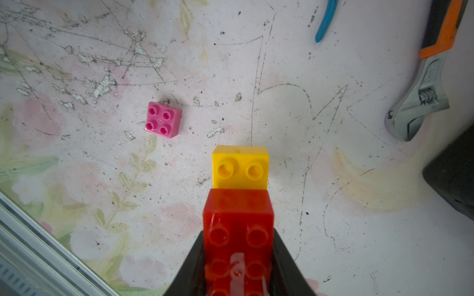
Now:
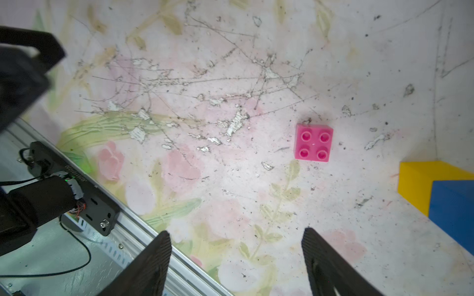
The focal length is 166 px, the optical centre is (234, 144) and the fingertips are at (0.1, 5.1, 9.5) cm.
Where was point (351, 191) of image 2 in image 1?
[195, 170]
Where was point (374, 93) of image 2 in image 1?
[216, 92]
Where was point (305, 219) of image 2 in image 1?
[158, 190]
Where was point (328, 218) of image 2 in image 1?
[176, 192]
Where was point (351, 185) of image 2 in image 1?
[196, 165]
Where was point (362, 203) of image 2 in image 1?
[202, 182]
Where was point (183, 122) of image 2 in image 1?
[47, 71]
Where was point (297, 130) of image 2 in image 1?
[149, 105]
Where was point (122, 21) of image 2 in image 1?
out of view
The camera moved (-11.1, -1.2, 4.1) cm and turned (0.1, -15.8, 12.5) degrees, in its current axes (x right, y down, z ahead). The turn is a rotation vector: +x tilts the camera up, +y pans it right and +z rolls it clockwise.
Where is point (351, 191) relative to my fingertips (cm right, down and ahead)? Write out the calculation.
Same point in image 1: (195, 170)
Lens distortion: small
Corrected for the turn = (195, 170) rotated by (-0.1, 15.8, -12.5) degrees = (248, 172)
Shift in x = 248 − 351 = -103 px
Pixels from centre = 248 − 234 = 14 px
Depth = (focal length × move right − pixels from centre × move ahead) ÷ shift = (166 × (-11.1) − 14 × 4.1) ÷ (-103) = (-1842.6 − 57.4) ÷ (-103) = -1900 ÷ (-103) = 18.4 cm
Right of the camera ≈ 13.0 cm
Down from the camera ≈ 4.8 cm
Offset = (right, down, depth) − fingertips = (13.0, 4.8, 18.4) − (0.1, 5.1, 9.5) = (12.9, -0.3, 8.9) cm
Between the fingers? no
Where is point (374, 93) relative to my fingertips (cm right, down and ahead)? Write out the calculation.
Same point in image 1: (216, 92)
Lens distortion: small
Corrected for the turn = (216, 92) rotated by (-0.1, 15.8, -12.5) degrees = (251, 92)
Shift in x = 251 − 374 = -123 px
Pixels from centre = 251 − 234 = 17 px
Depth = (focal length × move right − pixels from centre × move ahead) ÷ shift = (166 × (-11.1) − 17 × 4.1) ÷ (-123) = (-1842.6 − 69.7) ÷ (-123) = -1912.3 ÷ (-123) = 15.5 cm
Right of the camera ≈ 13.1 cm
Down from the camera ≈ -4.5 cm
Offset = (right, down, depth) − fingertips = (13.1, -4.5, 15.5) − (0.1, 5.1, 9.5) = (13.0, -9.6, 6.0) cm
Between the fingers? no
